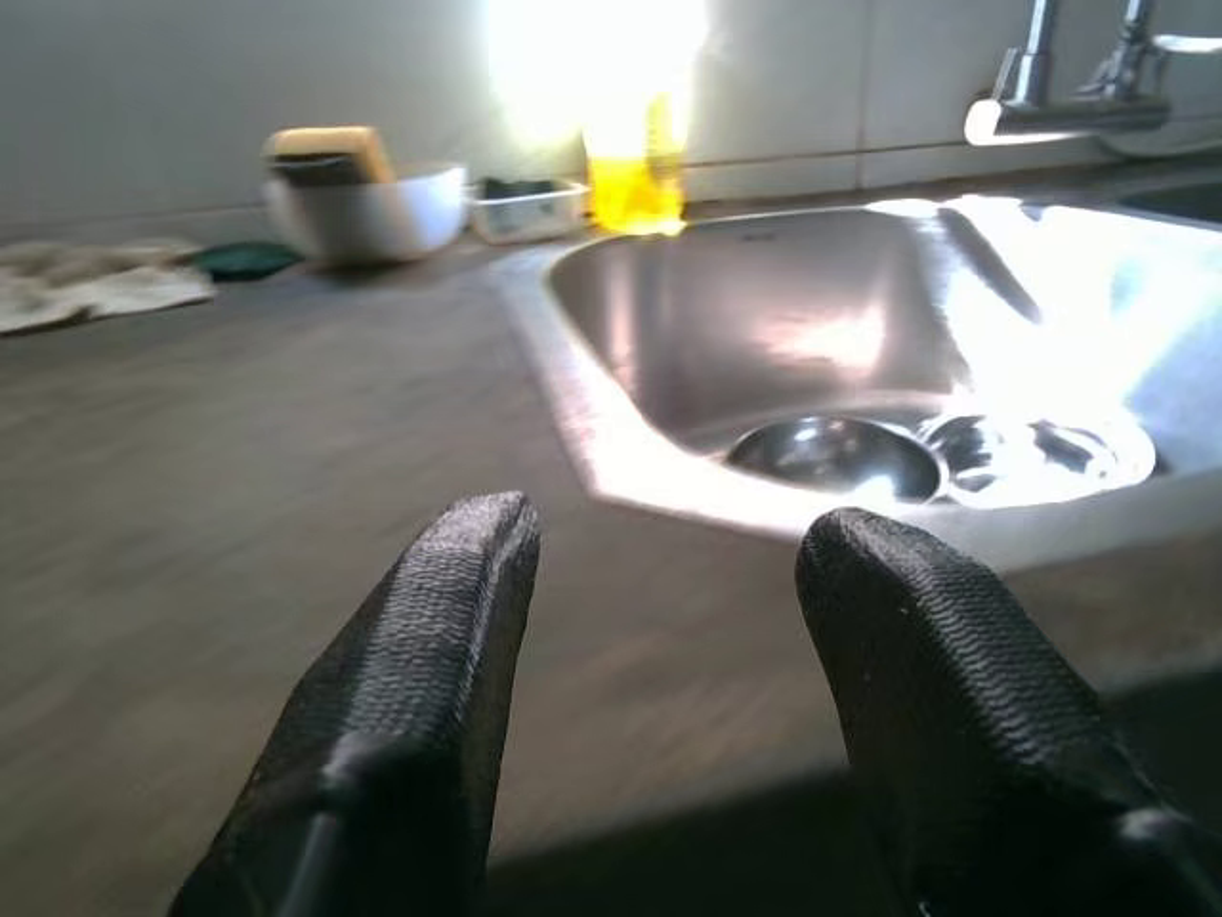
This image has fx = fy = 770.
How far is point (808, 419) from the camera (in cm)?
60.3
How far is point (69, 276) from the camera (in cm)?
53.0
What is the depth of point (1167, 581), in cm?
17.5
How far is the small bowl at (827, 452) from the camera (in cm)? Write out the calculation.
Physical size ≈ 14.2 cm
Opposite edges: (746, 435), (942, 476)
Apparent size = √((942 - 746)² + (476 - 435)²) = 200 px
Distance = focal length · physical size / apparent size = 770 · 14.2 / 200 = 54.7 cm
